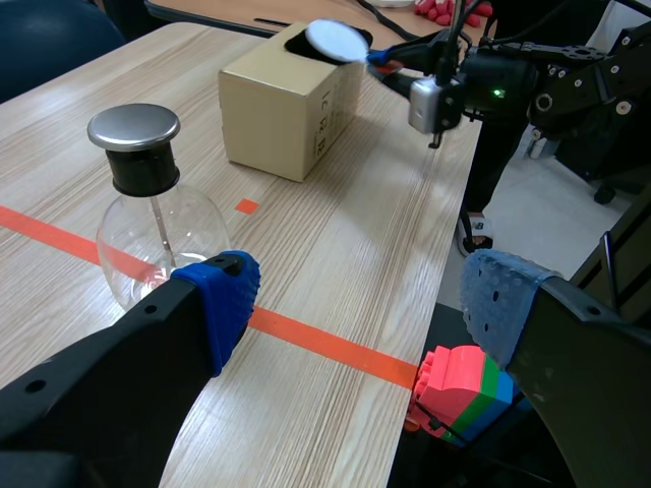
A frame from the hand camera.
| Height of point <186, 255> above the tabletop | 0.067 m |
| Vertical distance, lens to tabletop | 0.278 m |
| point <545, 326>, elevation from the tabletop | 0.202 m |
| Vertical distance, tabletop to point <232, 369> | 0.000 m |
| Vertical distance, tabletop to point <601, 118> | 0.119 m |
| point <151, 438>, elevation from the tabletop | 0.185 m |
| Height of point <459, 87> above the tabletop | 0.126 m |
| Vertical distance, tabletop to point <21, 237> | 0.000 m |
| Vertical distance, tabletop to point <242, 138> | 0.036 m |
